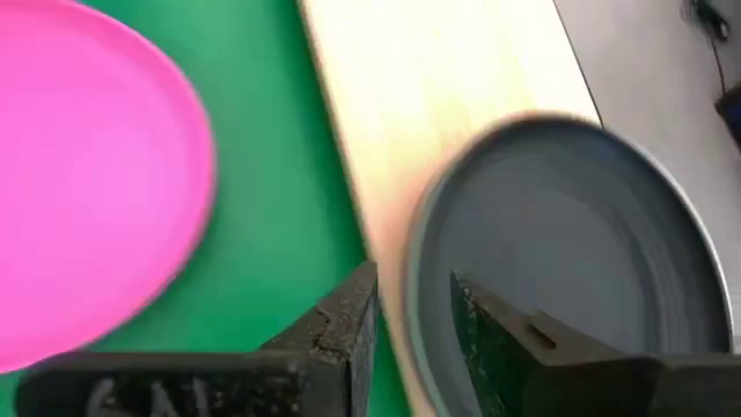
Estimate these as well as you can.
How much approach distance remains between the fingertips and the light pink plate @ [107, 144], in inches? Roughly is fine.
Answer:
Around 4 inches.
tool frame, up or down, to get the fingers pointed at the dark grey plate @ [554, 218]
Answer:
Down.
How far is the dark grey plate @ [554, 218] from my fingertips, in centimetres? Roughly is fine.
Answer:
Around 15 centimetres.
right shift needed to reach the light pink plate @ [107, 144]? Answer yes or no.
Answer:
No.
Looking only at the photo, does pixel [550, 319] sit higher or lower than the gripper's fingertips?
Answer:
Lower.
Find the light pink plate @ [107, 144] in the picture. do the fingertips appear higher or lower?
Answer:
Lower.
